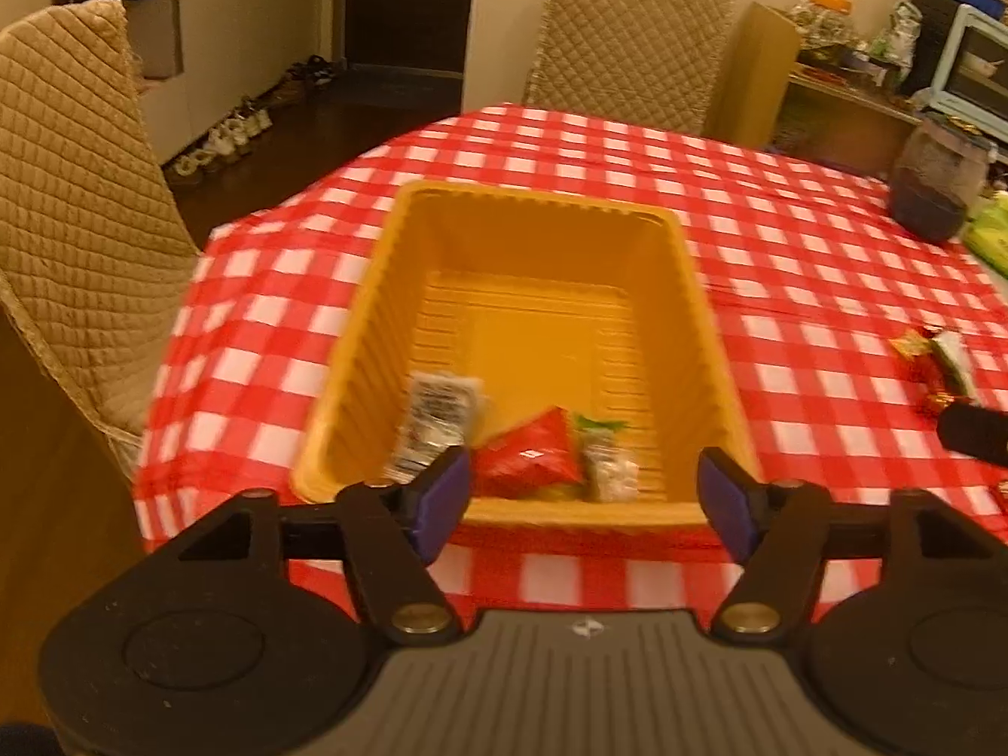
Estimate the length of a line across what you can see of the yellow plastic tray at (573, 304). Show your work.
Actual size ≈ 21.6 cm
Opposite edges: (340, 339), (731, 382)
Size in the image = √((731 - 340)² + (382 - 339)²) = 393 px
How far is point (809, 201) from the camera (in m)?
0.669
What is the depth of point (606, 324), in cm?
42.3
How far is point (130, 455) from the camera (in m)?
0.625
